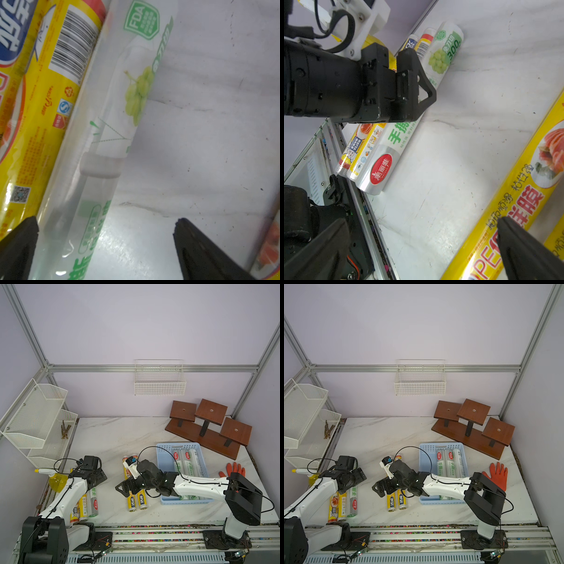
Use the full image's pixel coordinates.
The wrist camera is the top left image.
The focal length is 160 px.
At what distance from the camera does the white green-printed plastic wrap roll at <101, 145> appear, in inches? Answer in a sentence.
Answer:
Along the camera's viewing axis, the white green-printed plastic wrap roll at <101, 145> is 3.6 in out.
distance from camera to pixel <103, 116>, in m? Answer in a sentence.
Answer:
The estimated depth of pixel <103, 116> from the camera is 0.092 m.
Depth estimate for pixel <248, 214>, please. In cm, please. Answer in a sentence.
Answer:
The depth of pixel <248, 214> is 18.0 cm.
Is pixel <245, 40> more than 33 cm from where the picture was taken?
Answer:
no
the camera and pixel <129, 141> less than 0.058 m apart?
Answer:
no
